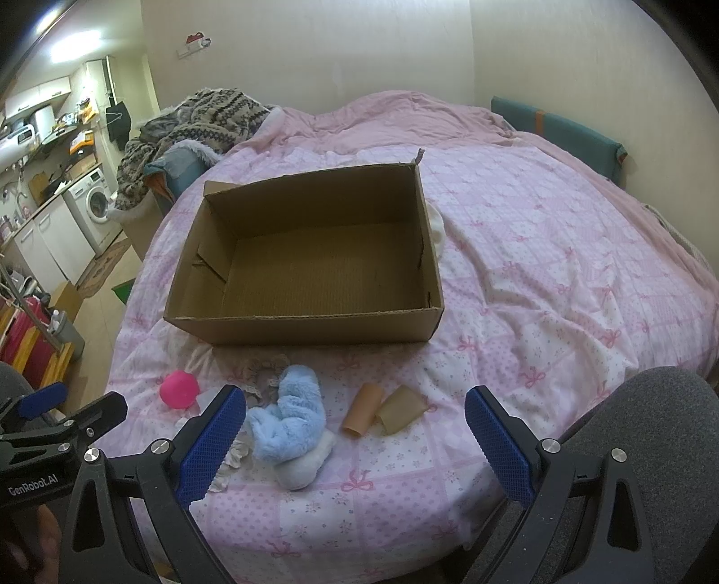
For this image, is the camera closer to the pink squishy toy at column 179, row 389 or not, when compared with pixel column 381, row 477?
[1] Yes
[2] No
[2]
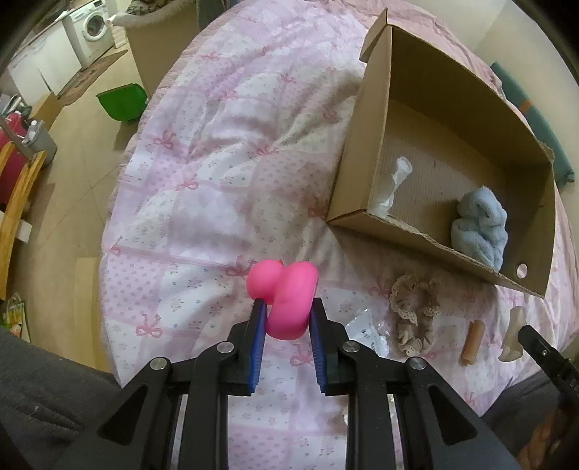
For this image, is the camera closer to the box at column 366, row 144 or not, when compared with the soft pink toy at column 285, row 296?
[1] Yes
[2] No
[2]
